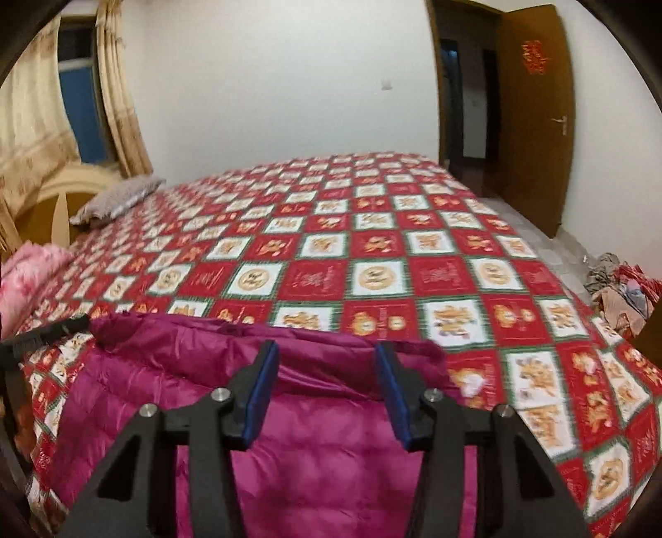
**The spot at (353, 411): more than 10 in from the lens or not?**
no

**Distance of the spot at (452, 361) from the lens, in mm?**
237 mm

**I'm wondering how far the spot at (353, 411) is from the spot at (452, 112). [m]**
4.001 m

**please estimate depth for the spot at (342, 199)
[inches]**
24.8 in

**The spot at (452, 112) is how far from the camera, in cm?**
268.9 cm

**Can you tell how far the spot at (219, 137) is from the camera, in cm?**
175.6 cm

